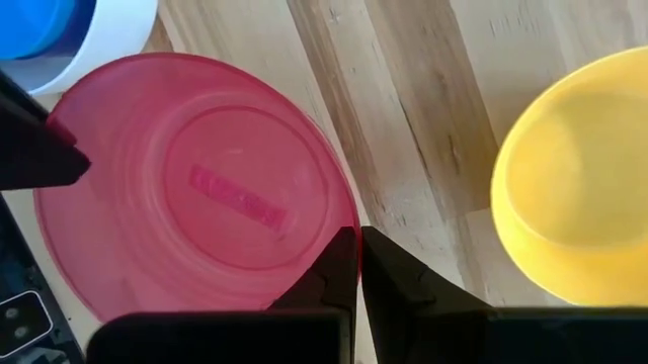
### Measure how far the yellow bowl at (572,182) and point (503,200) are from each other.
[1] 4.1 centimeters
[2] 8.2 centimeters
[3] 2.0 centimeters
1

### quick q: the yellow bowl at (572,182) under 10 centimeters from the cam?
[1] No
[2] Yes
1

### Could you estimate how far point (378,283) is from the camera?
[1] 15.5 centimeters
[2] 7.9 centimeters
2

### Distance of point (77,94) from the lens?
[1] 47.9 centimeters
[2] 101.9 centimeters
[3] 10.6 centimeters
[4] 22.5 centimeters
3

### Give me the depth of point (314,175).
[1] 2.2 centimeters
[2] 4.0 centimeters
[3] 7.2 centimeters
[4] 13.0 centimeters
4

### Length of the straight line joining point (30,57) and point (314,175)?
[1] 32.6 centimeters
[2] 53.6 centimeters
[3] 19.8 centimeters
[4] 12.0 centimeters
3

